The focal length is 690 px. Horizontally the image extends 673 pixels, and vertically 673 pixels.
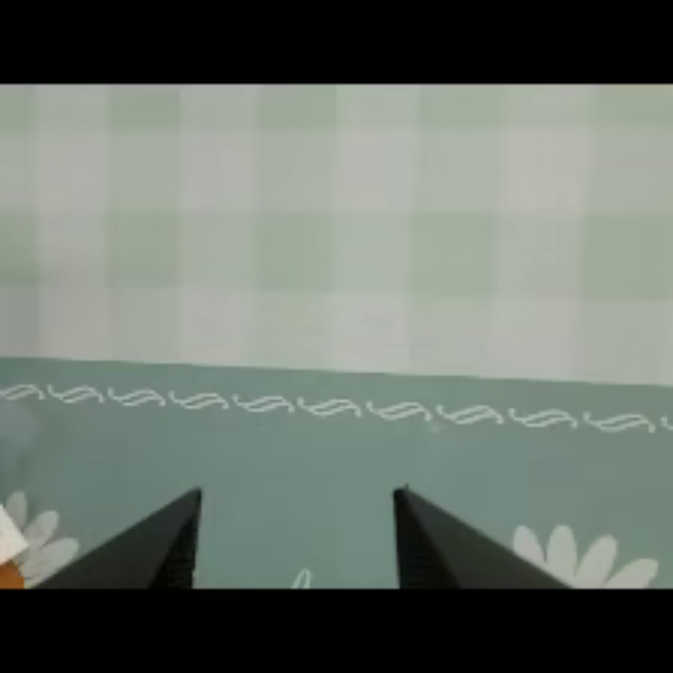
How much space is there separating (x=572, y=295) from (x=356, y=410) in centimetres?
12.1

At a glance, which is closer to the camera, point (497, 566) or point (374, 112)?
point (497, 566)

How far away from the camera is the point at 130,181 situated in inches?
14.29

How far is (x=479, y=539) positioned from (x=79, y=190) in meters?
0.30

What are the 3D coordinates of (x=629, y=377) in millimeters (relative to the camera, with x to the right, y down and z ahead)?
(165, 1, 339)

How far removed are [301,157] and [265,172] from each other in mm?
20

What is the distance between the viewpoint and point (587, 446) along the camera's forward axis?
0.35 m

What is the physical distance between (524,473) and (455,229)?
12.8cm

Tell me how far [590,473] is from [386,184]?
0.18 meters

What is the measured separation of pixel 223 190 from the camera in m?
0.36

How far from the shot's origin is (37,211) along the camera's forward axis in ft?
1.22

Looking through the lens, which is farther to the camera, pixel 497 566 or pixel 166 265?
pixel 166 265

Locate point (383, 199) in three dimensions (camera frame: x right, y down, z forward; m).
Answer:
(0.046, -0.088, 0.345)

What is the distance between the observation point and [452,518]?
0.17 metres

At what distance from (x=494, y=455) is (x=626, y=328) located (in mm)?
88

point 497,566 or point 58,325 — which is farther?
point 58,325

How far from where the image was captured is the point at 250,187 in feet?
1.16

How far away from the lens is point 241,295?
363 millimetres

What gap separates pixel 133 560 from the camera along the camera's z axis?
0.14 m

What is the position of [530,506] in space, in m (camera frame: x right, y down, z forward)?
(0.122, 0.068, 0.353)

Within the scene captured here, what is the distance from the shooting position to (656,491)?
1.124ft
